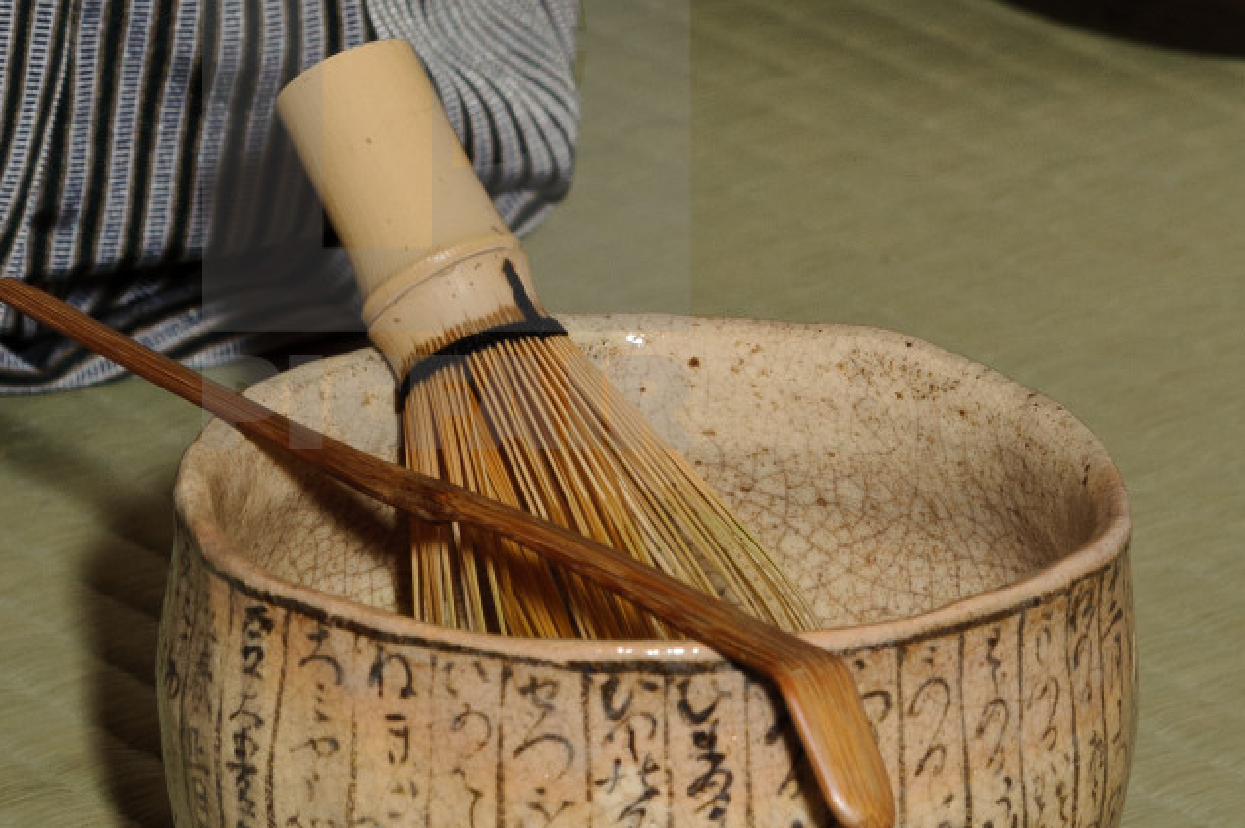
Where along the depth axis is the bamboo tea scoop near 440,501, counting from the camera? (Unit: mm) Answer: Around 762 mm.
What's the distance from my viewpoint to the bamboo whisk near 499,375? (Unit: mm) Answer: It's about 790 mm away.
i need the depth for the bowl rim near 688,654
(Unit: mm) Answer: 726 mm.
